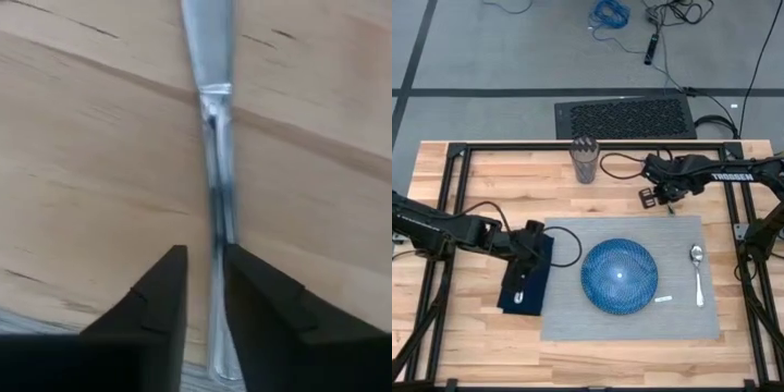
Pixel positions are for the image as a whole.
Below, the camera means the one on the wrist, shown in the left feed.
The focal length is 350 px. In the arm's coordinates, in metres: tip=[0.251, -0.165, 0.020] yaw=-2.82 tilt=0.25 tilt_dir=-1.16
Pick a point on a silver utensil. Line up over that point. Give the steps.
Silver utensil: pixel (216, 163)
Going straight down, the gripper lands at: (196, 237)
Offset right in the picture ~ 0.006 m
Offset up in the picture ~ 0.028 m
Picture right, in the arm's axes = (cos(yaw), sin(yaw)) = (cos(-2.82), sin(-2.82)) = (-0.949, -0.316)
Picture up, in the arm's axes = (-sin(yaw), cos(yaw)) = (0.316, -0.949)
Move = offset right * picture right + offset up * picture up = 0.006 * (-0.949, -0.316) + 0.028 * (0.316, -0.949) = (0.003, -0.028) m
New position = tip + move = (0.251, -0.165) + (0.003, -0.028) = (0.254, -0.193) m
Length of the move = sqrt(0.003**2 + (-0.028)**2) = 0.028 m
Already lined up (within 0.02 m)? 0.028 >= 0.02, so no
